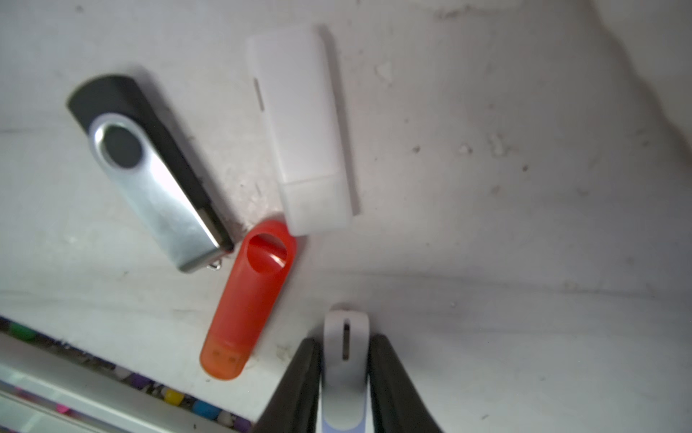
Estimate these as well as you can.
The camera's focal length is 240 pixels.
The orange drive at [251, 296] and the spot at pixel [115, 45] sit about eight centimetres from each other.
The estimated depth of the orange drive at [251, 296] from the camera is eight centimetres.
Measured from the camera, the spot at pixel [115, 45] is seven centimetres away.
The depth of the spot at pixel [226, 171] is eight centimetres.
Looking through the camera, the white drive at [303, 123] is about seven centimetres away.
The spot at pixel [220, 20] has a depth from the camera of six centimetres.
